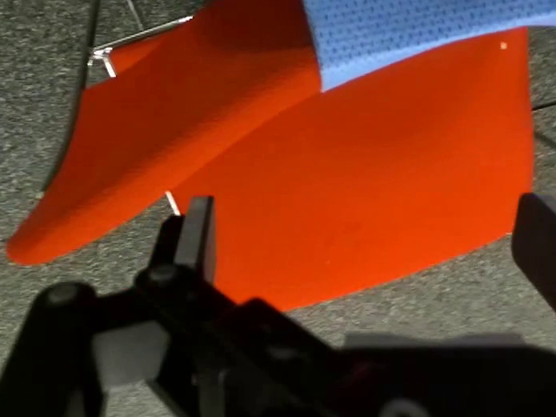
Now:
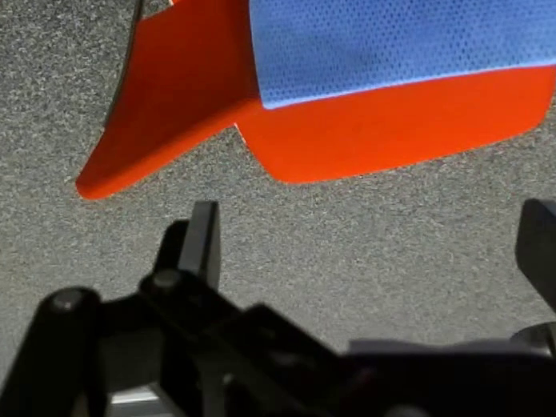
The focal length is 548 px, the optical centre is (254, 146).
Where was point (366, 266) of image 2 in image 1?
out of view
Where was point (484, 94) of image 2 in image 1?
[464, 188]
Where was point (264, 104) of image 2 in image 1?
[323, 69]
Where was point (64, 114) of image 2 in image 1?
out of view
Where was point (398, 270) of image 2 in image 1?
out of view
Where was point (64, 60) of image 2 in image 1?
out of view
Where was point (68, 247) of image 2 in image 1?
out of view
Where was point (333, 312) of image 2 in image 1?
out of view
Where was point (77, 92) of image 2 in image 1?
out of view
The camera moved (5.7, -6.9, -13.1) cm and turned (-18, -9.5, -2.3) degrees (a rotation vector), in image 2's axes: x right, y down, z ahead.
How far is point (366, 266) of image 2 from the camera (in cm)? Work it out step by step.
Same point in image 1: out of view, so can't triangulate
Estimated depth ≈ 205.8 cm
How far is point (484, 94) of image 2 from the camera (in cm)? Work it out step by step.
Same point in image 1: (464, 188)
Lens distortion: small
With the camera's turn undone = (464, 188) rotated by (18, 9.5, 2.3) degrees = (585, 21)
Parallax in x = 585 − 484 = 101 px
Pixels from centre = 585 − 254 = 331 px
Depth = (focal length × move right − pixels from centre × move ahead) ÷ parallax = (548 × 5.7 − 331 × (-13.1)) ÷ 101 = (3123.6 − (-4336.1)) ÷ 101 = 7459.7 ÷ 101 = 73.9 cm
